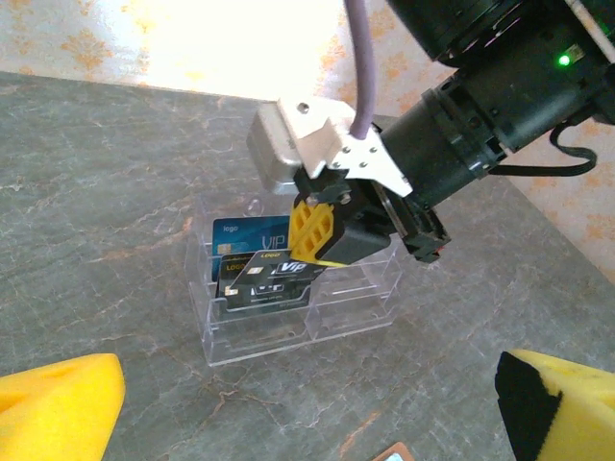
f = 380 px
Work out whether the spot at <292, 369> or the spot at <325, 54> is the more distant one.
=> the spot at <325, 54>
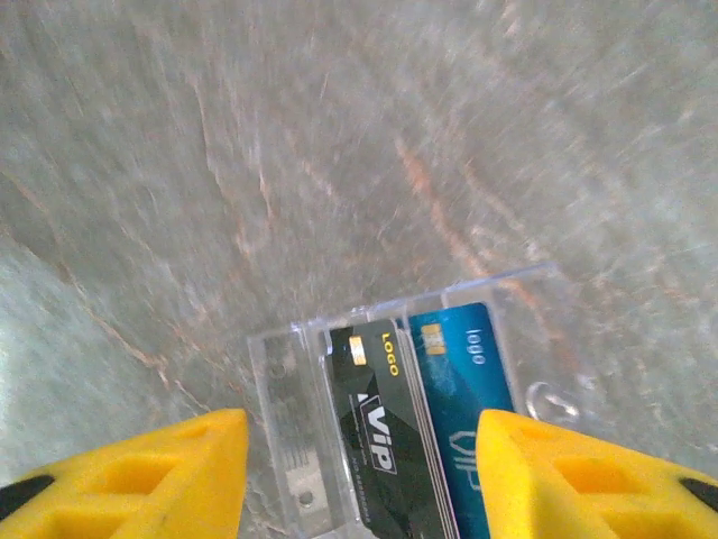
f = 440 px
Work out whether the spot at <158, 304> or the spot at <677, 174> is the more distant one.
=> the spot at <677, 174>
